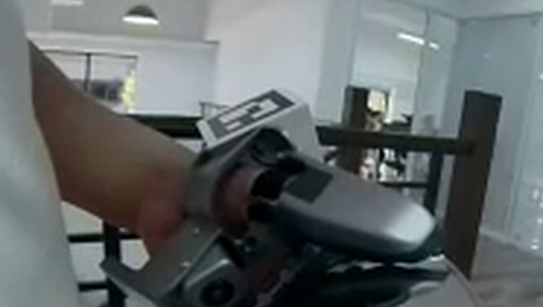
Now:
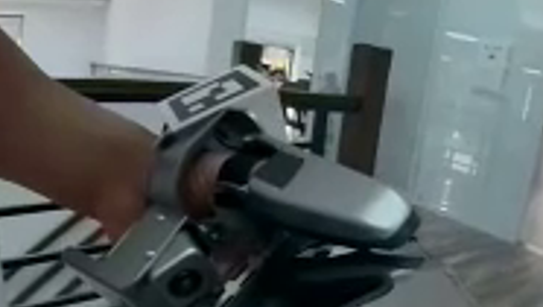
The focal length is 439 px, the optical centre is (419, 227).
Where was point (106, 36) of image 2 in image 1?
[215, 78]
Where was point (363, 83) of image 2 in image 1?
[475, 128]
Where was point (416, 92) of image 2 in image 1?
[514, 134]
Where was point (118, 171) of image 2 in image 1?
moved
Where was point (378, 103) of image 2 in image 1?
[488, 148]
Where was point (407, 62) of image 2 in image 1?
[511, 107]
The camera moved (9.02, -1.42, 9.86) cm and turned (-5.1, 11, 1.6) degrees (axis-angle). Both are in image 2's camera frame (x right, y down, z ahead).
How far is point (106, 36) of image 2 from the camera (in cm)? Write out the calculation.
In image 1: (215, 78)
Lens distortion: too large to triangulate
Estimated depth: about 472.5 cm
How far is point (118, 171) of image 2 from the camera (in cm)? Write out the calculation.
In image 1: it moved, so can't triangulate
Estimated depth: about 24.0 cm
